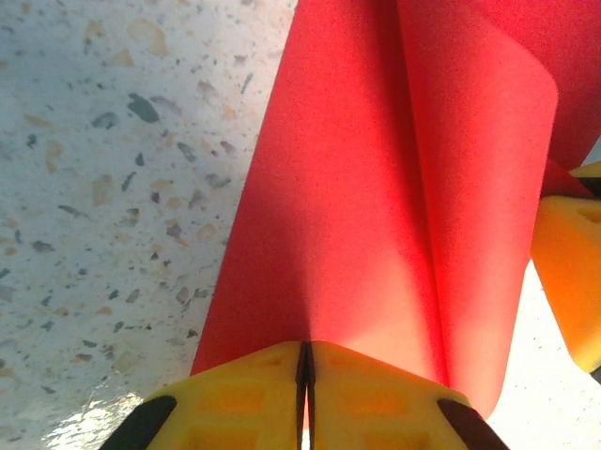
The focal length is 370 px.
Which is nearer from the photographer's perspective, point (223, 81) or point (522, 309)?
point (223, 81)

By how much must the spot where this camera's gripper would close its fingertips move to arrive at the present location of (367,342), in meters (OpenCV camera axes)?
(0.017, -0.002, 0.007)

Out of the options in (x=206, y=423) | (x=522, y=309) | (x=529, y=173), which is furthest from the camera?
(x=522, y=309)

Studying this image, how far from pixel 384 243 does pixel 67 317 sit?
67mm

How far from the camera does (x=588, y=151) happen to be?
0.108m

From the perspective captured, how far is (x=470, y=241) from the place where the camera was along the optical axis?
0.288 feet

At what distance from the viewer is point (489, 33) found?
67 millimetres

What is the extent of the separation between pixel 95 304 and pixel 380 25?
0.073 m

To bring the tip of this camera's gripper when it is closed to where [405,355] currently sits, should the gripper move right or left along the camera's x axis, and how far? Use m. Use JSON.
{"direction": "right", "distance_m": 0.030}

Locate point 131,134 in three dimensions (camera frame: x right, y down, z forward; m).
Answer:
(-0.027, -0.014, 0.058)

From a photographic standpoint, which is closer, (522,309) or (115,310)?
(115,310)

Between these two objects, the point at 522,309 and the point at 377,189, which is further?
the point at 522,309

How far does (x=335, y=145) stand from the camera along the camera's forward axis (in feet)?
0.240

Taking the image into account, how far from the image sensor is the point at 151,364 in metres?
0.076

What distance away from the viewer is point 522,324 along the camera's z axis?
13.5cm

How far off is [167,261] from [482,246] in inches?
2.82

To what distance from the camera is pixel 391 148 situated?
0.078 m

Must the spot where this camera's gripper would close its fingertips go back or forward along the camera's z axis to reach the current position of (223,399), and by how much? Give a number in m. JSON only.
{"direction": "back", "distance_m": 0.028}

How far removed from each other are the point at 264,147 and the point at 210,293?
0.032 meters

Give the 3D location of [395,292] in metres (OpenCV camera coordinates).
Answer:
(0.025, 0.018, 0.095)

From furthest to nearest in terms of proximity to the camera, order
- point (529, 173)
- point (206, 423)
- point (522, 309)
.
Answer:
1. point (522, 309)
2. point (529, 173)
3. point (206, 423)

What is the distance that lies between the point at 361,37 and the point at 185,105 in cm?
3.4

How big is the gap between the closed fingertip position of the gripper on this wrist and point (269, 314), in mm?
19

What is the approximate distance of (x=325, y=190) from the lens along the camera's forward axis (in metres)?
0.076

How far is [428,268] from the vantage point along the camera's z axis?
0.315 feet

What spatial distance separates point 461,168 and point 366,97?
0.086 feet

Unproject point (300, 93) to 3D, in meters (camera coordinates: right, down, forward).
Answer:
(0.000, -0.024, 0.067)
